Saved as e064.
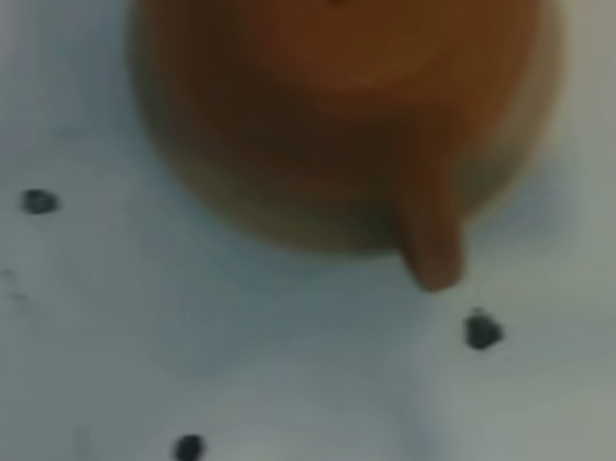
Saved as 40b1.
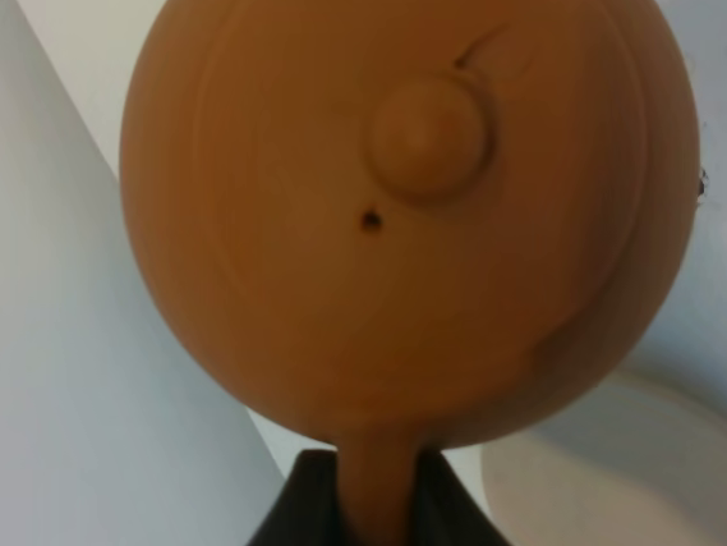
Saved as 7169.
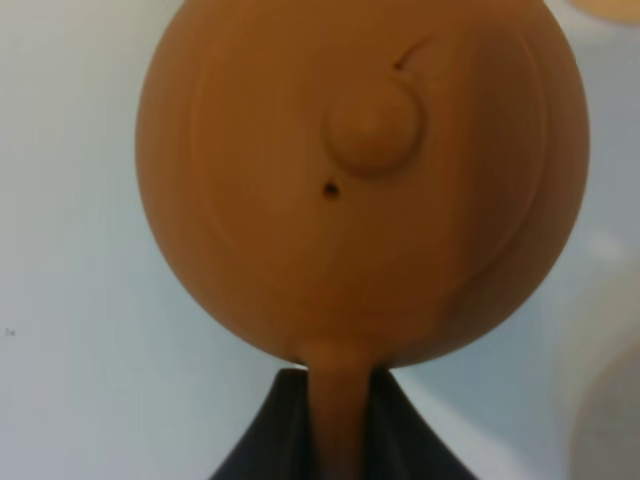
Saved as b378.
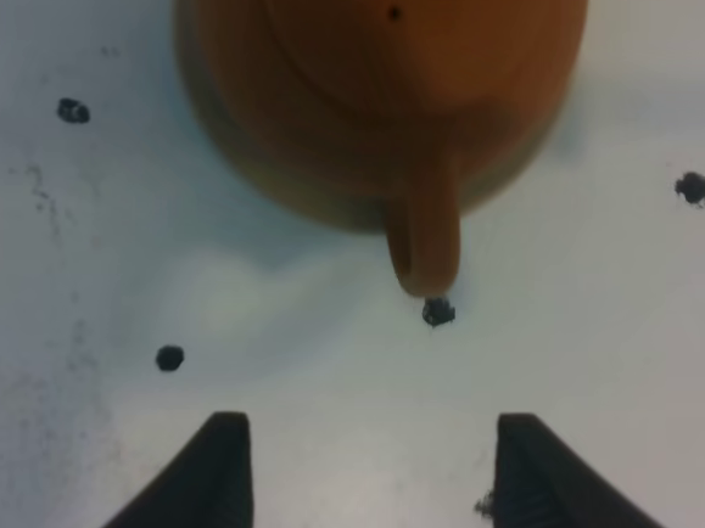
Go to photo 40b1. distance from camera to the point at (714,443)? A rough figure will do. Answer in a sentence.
The camera is 8 inches from the point at (714,443).
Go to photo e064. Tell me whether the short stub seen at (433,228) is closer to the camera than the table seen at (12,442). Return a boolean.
true
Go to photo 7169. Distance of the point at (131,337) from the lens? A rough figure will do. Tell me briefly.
11 inches from the camera.
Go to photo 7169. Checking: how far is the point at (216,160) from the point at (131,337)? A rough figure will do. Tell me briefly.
Around 8 inches, point to point.
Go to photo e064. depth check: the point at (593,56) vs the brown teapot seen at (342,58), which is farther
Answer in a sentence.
That would be the point at (593,56).
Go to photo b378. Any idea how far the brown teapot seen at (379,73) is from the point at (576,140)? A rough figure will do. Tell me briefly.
approx 4 inches
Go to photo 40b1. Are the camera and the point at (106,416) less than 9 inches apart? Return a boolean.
false
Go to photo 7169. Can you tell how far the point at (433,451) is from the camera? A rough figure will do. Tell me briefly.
3 inches.
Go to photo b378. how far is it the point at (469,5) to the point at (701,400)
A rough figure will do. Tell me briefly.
approx 6 inches
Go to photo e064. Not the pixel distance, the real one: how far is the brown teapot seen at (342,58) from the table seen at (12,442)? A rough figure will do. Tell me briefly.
About 5 inches, straight-line.
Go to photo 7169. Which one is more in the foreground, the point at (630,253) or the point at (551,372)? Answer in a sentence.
That would be the point at (630,253).
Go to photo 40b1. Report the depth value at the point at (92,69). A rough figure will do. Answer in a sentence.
I'd estimate 15 inches.
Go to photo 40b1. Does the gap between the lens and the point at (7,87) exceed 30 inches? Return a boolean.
false
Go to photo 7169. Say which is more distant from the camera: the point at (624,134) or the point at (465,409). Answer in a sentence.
It's the point at (465,409).
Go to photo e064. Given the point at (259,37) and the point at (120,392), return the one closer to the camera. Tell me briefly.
Looks like the point at (259,37).
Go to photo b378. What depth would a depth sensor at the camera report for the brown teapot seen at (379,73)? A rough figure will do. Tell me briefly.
6 inches from the camera.
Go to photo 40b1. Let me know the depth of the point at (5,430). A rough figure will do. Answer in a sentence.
It's roughly 15 inches from the lens.
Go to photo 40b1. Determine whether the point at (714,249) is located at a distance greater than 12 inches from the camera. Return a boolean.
false
